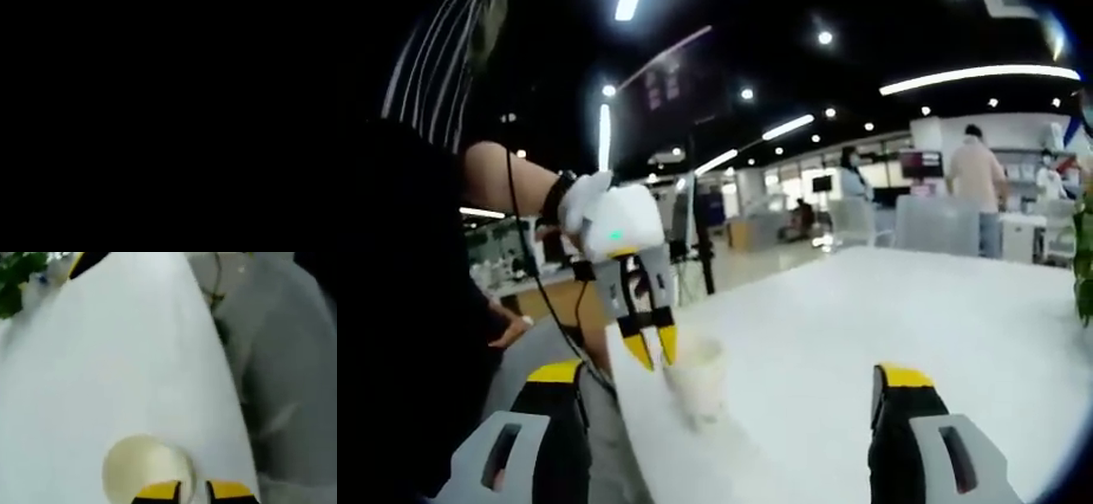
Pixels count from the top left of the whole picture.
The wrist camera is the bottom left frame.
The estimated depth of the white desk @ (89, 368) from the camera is 30cm.
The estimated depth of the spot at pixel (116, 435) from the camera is 25cm.
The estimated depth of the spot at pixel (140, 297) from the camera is 35cm.
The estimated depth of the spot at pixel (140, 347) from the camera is 29cm.
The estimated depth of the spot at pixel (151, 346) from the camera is 29cm.
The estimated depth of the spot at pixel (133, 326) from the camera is 32cm.
